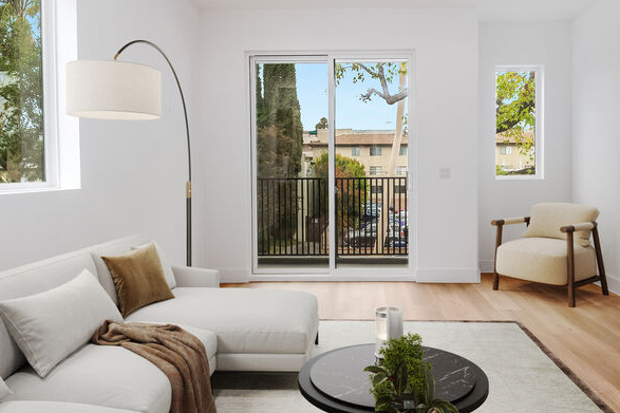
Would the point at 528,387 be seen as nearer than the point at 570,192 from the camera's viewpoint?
Yes

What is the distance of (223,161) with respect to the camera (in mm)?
5568

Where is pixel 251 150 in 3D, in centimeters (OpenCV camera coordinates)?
(-60, -60, 558)

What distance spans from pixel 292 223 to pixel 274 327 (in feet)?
9.42

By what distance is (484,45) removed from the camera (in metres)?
5.74

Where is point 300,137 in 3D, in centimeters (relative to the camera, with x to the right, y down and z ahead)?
(-8, -73, 556)

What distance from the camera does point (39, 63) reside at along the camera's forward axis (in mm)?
3174

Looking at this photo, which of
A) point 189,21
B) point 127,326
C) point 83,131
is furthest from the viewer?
point 189,21

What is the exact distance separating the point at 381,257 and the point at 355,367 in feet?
11.9

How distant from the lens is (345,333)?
3.82m

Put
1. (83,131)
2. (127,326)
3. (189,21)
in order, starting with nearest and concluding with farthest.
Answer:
(127,326) → (83,131) → (189,21)

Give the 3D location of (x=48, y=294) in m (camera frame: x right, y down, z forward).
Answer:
(-1.07, 0.36, 2.28)

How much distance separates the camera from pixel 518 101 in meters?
5.84

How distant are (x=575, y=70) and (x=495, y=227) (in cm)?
193

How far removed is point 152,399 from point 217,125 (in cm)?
388

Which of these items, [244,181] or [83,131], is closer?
[83,131]

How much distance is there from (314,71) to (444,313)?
9.21 ft

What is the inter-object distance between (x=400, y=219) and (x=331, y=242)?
30.8 inches

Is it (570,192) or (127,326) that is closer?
(127,326)

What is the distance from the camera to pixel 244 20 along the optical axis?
5.45 m

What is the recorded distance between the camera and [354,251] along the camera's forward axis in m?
5.67

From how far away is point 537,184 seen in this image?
5791mm

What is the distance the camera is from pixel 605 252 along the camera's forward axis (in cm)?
490
